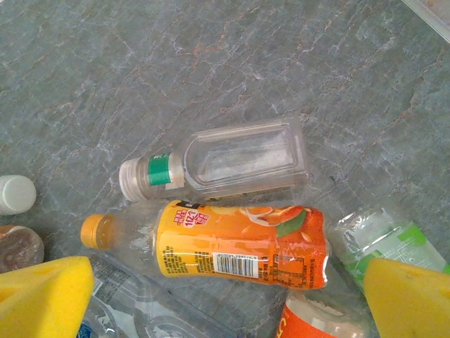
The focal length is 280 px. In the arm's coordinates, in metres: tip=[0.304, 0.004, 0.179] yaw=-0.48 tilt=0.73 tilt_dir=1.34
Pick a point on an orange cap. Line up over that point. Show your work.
Orange cap: at (97, 232)
Where the gripper would land: (260, 253)
Error right in the picture ~ -0.141 m
Error up in the picture ~ 0.016 m
Picture right, in the arm's axes = (cos(yaw), sin(yaw)) = (cos(-0.48), sin(-0.48)) = (0.887, -0.462)
Picture up, in the arm's axes = (-sin(yaw), cos(yaw)) = (0.462, 0.887)
Move = error right * picture right + error up * picture up = -0.141 * (0.887, -0.462) + 0.016 * (0.462, 0.887) = (-0.118, 0.079) m
Goal = tip + move = (0.304, 0.004) + (-0.118, 0.079) = (0.186, 0.083) m
Length of the move = sqrt((-0.118)**2 + 0.079**2) = 0.142 m
Lined up already (within 0.02 m)? 0.142 >= 0.02, so no
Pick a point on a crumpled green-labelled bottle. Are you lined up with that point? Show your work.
Crumpled green-labelled bottle: at (380, 236)
Where the gripper would land: (260, 253)
Error right in the picture ~ 0.081 m
Error up in the picture ~ 0.012 m
Picture right, in the arm's axes = (cos(yaw), sin(yaw)) = (cos(-0.48), sin(-0.48)) = (0.887, -0.462)
Picture up, in the arm's axes = (-sin(yaw), cos(yaw)) = (0.462, 0.887)
Move = error right * picture right + error up * picture up = 0.081 * (0.887, -0.462) + 0.012 * (0.462, 0.887) = (0.077, -0.027) m
Goal = tip + move = (0.304, 0.004) + (0.077, -0.027) = (0.381, -0.023) m
Length of the move = sqrt(0.077**2 + (-0.027)**2) = 0.082 m
Lined up (within 0.02 m)? 0.082 >= 0.02, so no
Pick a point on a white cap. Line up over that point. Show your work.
White cap: at (14, 193)
Where the gripper would land: (260, 253)
Error right in the picture ~ -0.247 m
Error up in the picture ~ 0.053 m
Picture right, in the arm's axes = (cos(yaw), sin(yaw)) = (cos(-0.48), sin(-0.48)) = (0.887, -0.462)
Picture up, in the arm's axes = (-sin(yaw), cos(yaw)) = (0.462, 0.887)
Move = error right * picture right + error up * picture up = -0.247 * (0.887, -0.462) + 0.053 * (0.462, 0.887) = (-0.195, 0.161) m
Goal = tip + move = (0.304, 0.004) + (-0.195, 0.161) = (0.109, 0.165) m
Length of the move = sqrt((-0.195)**2 + 0.161**2) = 0.253 m
Lined up already (within 0.02 m)? 0.253 >= 0.02, so no
